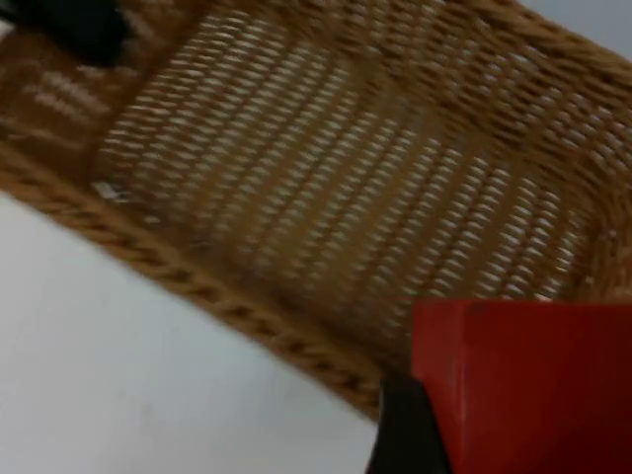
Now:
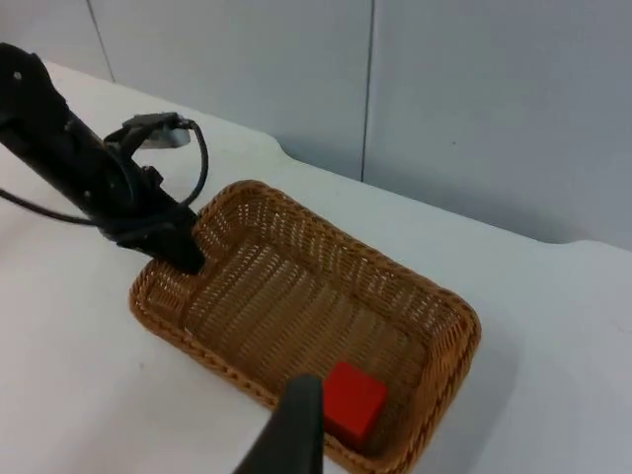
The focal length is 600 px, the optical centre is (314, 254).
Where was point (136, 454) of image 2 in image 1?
out of view
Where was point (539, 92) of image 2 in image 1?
out of view
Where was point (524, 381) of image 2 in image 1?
out of view
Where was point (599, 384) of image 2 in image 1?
out of view
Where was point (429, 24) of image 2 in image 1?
out of view
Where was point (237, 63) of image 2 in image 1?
out of view
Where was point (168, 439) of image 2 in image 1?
out of view
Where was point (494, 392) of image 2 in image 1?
out of view
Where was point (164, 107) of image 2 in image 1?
out of view
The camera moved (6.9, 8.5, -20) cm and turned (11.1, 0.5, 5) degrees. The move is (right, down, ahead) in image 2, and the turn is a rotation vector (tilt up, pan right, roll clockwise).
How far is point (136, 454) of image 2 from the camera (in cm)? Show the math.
Same point in image 1: out of view, so can't triangulate
Depth: about 55.6 cm
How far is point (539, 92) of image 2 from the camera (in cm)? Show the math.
Same point in image 1: out of view, so can't triangulate
Depth: about 60.7 cm
